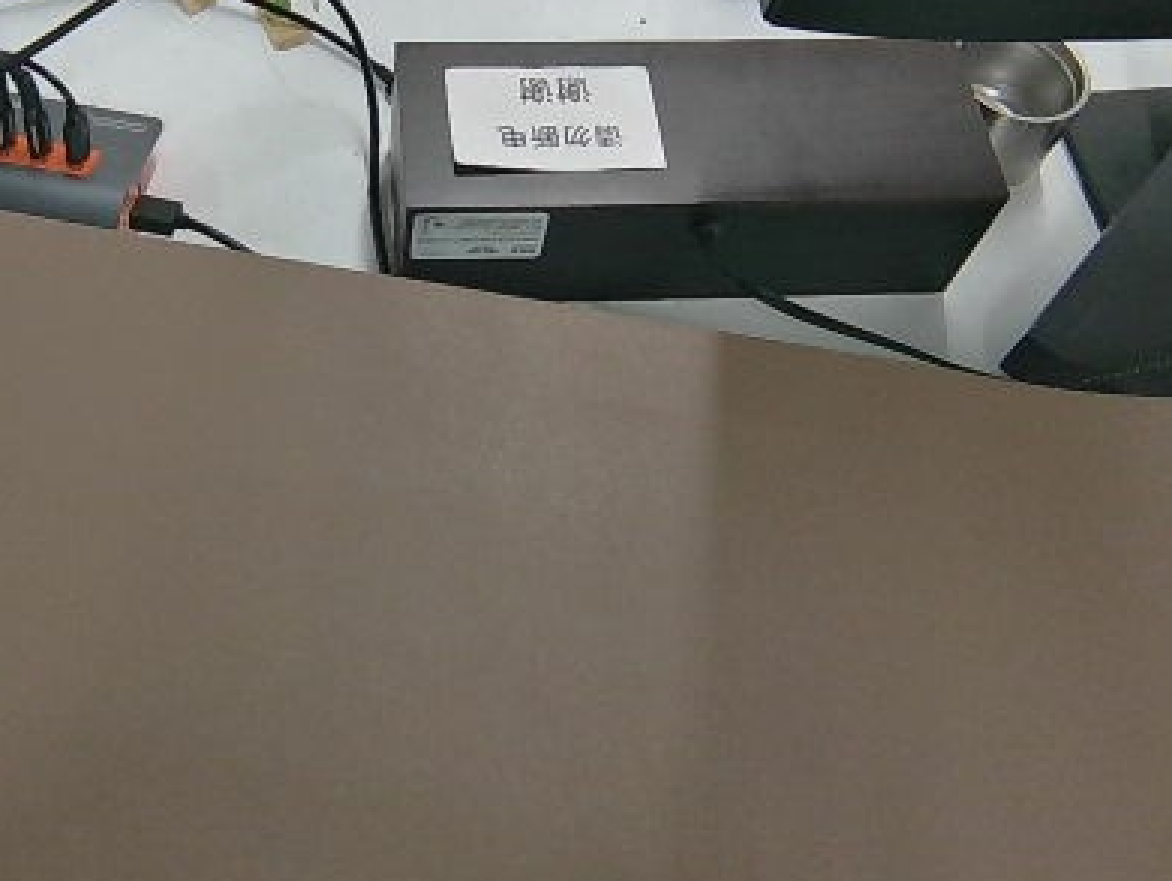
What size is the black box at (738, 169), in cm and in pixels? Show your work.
Actual span ~ 22.9 cm
Edges: (391, 172), (995, 167)
Span in the image = sqrt((995 - 391)**2 + (172 - 167)**2) = 604 px
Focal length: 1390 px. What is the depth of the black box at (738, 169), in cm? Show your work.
Depth = focal length * actual span / span in the image = 1390 * 22.9 / 604 = 52.7 cm
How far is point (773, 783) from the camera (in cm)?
36.6
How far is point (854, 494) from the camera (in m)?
0.411
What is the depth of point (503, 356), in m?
0.428
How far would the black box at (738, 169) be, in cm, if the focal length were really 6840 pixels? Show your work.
Depth = focal length * actual span / span in the image = 6840 * 22.9 / 604 = 259.3 cm
